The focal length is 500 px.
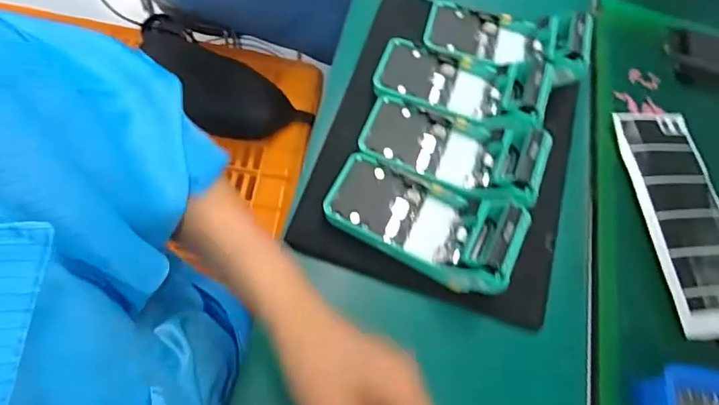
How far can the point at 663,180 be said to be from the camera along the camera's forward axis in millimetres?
526

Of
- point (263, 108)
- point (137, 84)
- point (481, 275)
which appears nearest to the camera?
point (137, 84)

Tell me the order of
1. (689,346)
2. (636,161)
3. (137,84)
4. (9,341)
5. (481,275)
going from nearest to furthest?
(9,341)
(137,84)
(481,275)
(689,346)
(636,161)

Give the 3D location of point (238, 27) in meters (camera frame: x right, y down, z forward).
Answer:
(-0.214, -0.308, 0.884)

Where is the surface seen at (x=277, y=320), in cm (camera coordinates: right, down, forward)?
(-5.4, 7.7, 32.9)

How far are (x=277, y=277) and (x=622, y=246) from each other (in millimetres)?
362

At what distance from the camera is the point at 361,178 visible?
478 mm

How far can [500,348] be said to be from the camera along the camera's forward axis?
787mm

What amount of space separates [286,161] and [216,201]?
1.629ft

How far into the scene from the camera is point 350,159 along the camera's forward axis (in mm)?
482

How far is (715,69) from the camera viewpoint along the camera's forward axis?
2.013 ft

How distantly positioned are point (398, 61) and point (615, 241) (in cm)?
29.2

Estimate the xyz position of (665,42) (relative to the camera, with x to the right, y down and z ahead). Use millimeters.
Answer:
(389, -203, 637)

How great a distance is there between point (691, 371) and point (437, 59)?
0.37m

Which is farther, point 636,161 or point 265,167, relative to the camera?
point 265,167

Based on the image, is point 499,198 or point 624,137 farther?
point 624,137

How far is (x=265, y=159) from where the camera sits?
826 mm

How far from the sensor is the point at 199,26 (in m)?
0.93

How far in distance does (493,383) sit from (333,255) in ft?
1.41

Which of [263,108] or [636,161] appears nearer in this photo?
[636,161]

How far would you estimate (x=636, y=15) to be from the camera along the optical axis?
2.120 feet

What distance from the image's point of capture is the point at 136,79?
0.33 m

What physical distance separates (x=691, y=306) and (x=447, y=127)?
287 mm
